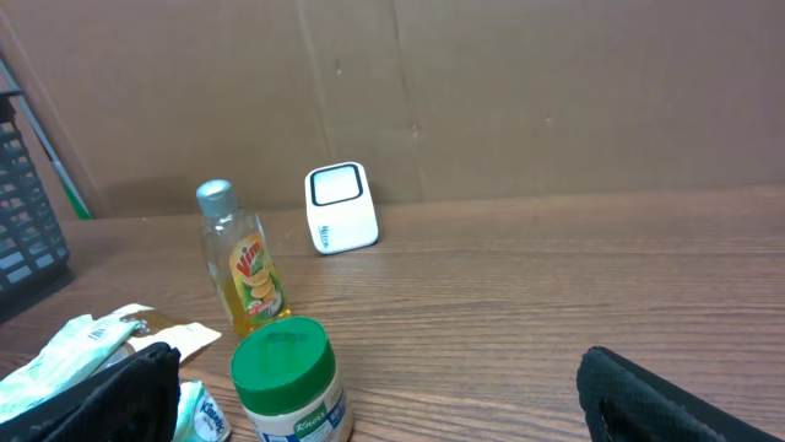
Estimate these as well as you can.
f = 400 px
Is the yellow bottle within a radius of 0.2 m around the gripper fingertips?
=> no
